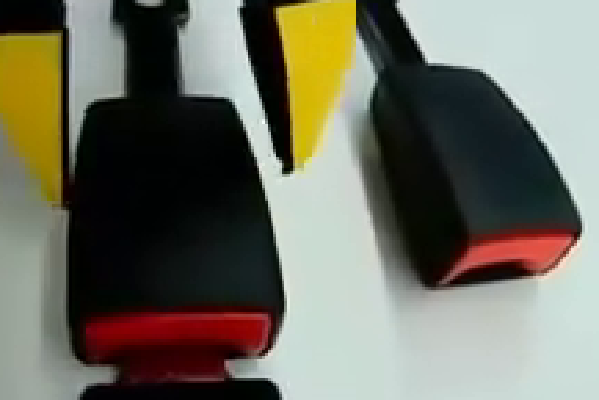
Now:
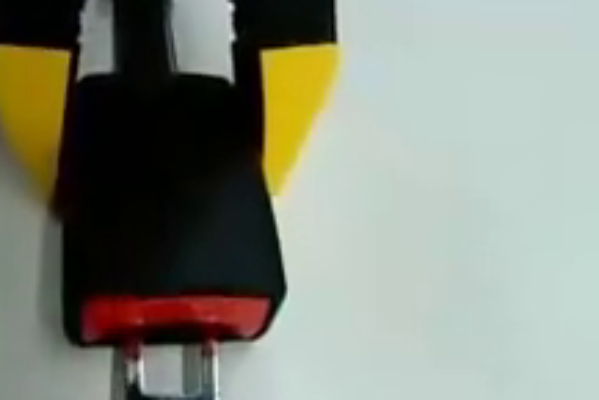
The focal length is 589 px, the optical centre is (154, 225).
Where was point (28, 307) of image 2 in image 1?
[354, 271]
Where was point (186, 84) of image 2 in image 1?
moved
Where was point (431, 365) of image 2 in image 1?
out of view
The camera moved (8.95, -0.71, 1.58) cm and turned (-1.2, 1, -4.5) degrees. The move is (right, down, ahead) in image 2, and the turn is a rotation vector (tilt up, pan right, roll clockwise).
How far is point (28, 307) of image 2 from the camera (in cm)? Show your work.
Same point in image 1: (354, 271)
Lens distortion: too large to triangulate
Depth: about 15.4 cm
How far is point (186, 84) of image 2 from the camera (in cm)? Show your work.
Same point in image 1: it moved, so can't triangulate
Depth: about 15.9 cm
